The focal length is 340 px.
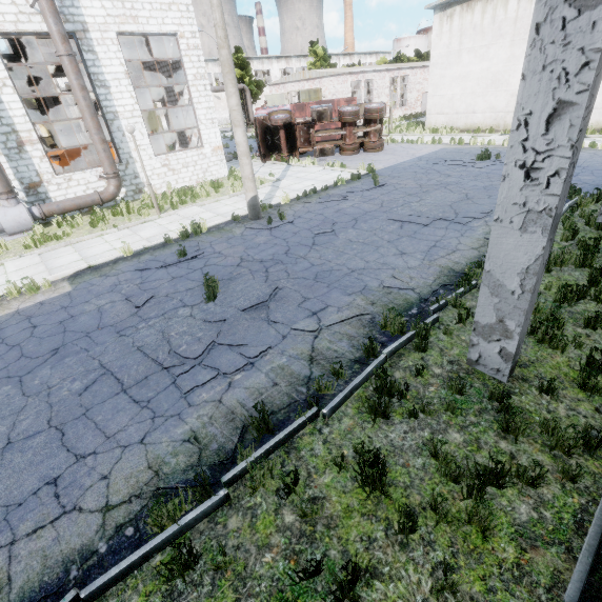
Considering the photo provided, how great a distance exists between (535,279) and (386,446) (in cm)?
271

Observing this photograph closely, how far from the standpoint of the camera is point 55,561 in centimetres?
358

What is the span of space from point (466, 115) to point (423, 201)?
1791 cm

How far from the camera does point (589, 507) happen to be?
134 inches

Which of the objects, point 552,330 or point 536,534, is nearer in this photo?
point 536,534

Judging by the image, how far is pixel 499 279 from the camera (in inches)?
169

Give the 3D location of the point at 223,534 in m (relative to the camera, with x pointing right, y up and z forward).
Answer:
(-0.82, -2.46, 3.61)

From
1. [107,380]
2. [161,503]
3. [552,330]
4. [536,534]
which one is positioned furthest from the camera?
[107,380]

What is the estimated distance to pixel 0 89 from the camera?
13224 millimetres

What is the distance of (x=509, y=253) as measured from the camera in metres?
4.05

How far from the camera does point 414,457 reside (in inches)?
160

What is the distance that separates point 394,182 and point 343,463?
45.0 ft

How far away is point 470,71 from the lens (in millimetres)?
23351

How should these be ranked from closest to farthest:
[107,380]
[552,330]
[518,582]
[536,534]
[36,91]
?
[518,582] → [536,534] → [552,330] → [107,380] → [36,91]

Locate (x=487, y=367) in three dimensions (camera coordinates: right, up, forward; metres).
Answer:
(2.79, -0.99, 4.98)

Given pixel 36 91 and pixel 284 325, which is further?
pixel 36 91

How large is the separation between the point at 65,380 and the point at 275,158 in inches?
784

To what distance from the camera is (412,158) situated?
19.1 m

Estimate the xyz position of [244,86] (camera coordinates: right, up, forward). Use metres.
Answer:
(-6.79, 26.00, 40.68)

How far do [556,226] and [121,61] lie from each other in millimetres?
18854

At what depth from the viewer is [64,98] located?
4188cm

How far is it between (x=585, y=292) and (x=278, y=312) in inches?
231

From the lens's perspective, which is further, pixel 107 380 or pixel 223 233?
pixel 223 233
